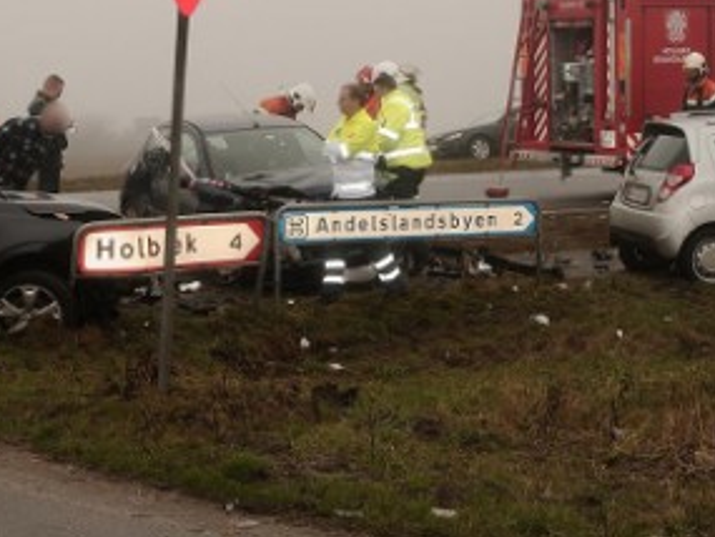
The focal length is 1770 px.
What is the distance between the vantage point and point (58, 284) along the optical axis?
1180cm

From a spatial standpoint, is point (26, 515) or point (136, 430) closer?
point (26, 515)

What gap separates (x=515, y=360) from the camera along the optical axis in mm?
11474

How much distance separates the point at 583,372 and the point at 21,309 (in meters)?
3.74

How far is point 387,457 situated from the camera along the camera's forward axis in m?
8.42

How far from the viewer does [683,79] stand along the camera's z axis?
73.1 ft

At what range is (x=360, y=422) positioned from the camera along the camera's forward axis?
9168 mm

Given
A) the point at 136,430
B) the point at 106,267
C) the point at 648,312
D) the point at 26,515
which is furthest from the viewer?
the point at 648,312

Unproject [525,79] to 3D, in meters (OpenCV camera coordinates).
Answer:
(2.23, -2.51, 23.46)

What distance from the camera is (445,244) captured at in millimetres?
14961

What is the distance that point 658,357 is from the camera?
11635 millimetres

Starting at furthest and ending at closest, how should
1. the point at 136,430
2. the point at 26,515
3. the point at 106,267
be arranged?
1. the point at 106,267
2. the point at 136,430
3. the point at 26,515

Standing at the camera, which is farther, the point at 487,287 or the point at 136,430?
the point at 487,287

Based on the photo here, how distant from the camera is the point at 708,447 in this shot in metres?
8.59

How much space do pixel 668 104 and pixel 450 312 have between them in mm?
10387

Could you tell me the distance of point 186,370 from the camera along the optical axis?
1037cm

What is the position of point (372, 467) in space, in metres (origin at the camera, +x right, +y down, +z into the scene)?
(0.07, 0.92, 8.28)

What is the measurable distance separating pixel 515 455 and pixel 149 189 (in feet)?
26.1

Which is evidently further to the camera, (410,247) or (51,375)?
(410,247)

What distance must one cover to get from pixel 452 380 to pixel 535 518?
3.23 meters

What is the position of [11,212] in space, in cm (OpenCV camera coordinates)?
(-231, -37, 1172)

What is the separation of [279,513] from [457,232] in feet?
18.6

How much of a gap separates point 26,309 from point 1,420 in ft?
7.77
